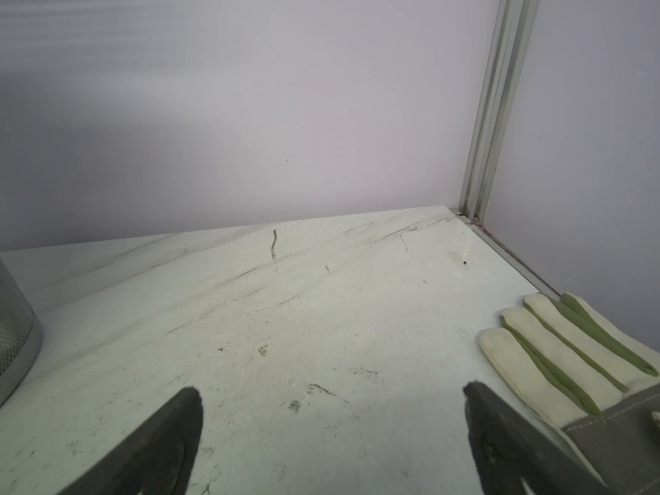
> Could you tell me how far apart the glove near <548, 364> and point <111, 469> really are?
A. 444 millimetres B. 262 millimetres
B.
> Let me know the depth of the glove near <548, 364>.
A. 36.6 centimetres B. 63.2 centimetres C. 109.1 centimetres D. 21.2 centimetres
D.
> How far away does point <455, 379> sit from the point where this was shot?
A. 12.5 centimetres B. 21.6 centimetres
B.
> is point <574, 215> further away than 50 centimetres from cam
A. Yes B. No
B.
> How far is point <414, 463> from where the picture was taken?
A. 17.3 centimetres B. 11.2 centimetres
A.
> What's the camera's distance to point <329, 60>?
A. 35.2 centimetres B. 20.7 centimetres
A.
